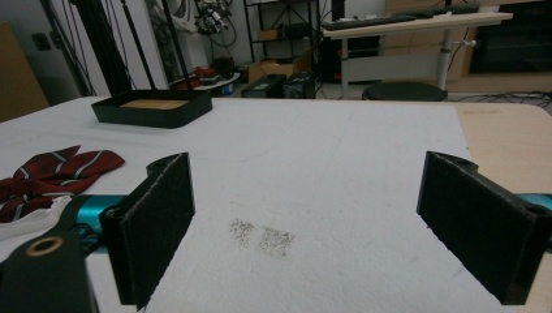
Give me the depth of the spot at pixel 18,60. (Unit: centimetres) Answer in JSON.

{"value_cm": 180}

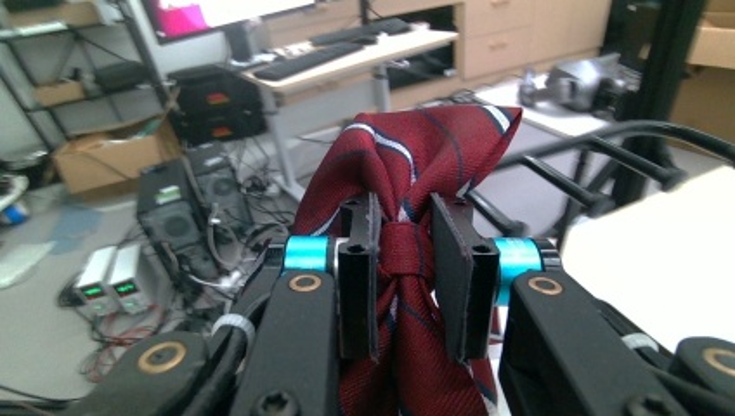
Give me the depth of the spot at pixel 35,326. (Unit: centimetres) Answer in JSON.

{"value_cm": 134}

